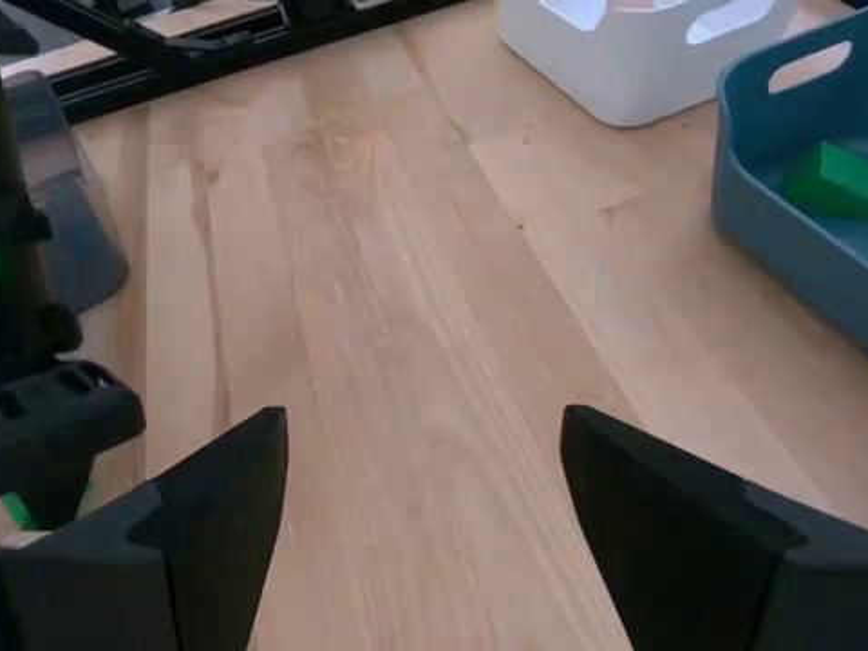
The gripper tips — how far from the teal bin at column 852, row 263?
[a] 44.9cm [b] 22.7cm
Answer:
b
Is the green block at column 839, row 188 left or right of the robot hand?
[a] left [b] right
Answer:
b
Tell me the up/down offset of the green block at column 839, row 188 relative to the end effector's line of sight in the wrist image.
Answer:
1.9cm up.
